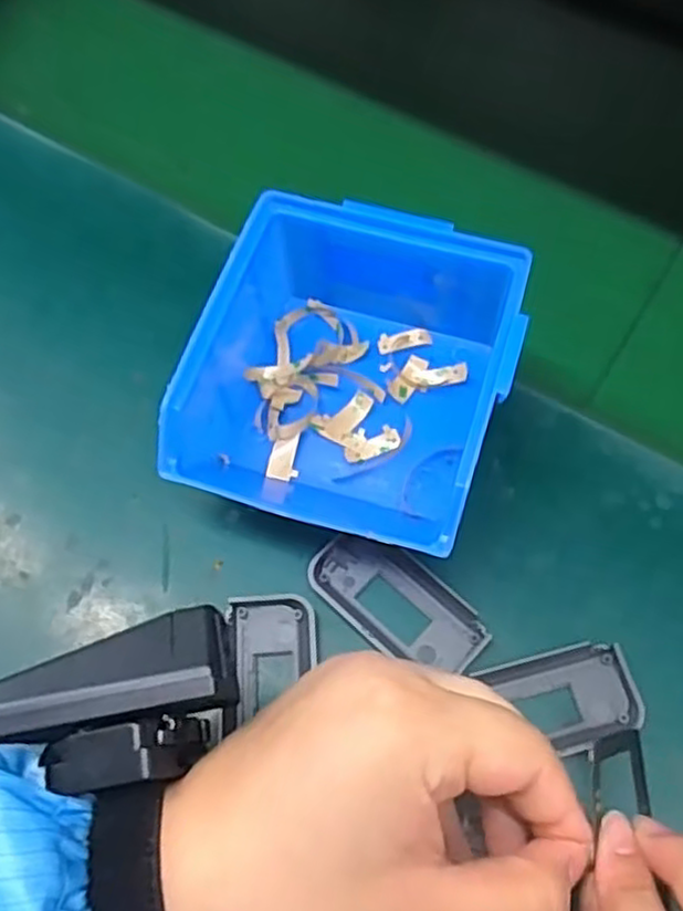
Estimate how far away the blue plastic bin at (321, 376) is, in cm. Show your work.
Edges: (395, 211), (295, 521)
True size ≈ 14.0 cm
Size in the image = √((395 - 295)² + (521 - 211)²) = 326 px
Focal length ≈ 780 px
Depth = focal length × true size / size in the image = 780 × 14.0 / 326 = 33.5 cm
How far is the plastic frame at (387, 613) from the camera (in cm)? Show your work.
Edges: (326, 544), (468, 667)
True size ≈ 7.8 cm
Size in the image = √((468 - 326)² + (667 - 544)²) = 188 px
Depth = focal length × true size / size in the image = 780 × 7.8 / 188 = 32.4 cm
